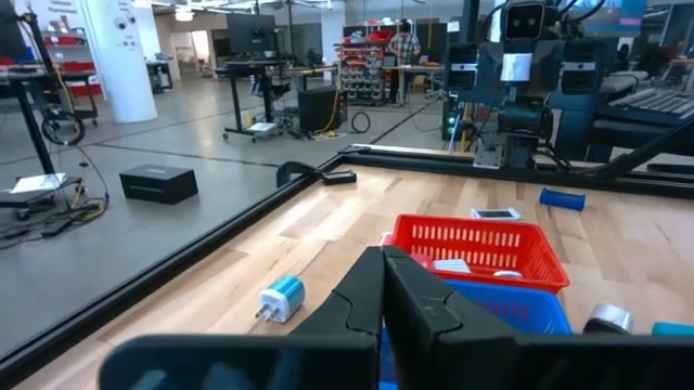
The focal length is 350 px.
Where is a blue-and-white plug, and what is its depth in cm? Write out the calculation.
Pixel: (283, 296)
Edges: (263, 317), (300, 280)
Size in pixels = √((300 - 263)² + (317 - 280)²) = 52 px
True size ≈ 4.8 cm
Distance from the camera = focal length · true size / size in pixels = 350 · 4.8 / 52 = 32.3 cm
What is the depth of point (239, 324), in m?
0.332
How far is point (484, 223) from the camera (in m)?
0.390
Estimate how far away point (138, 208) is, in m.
2.626
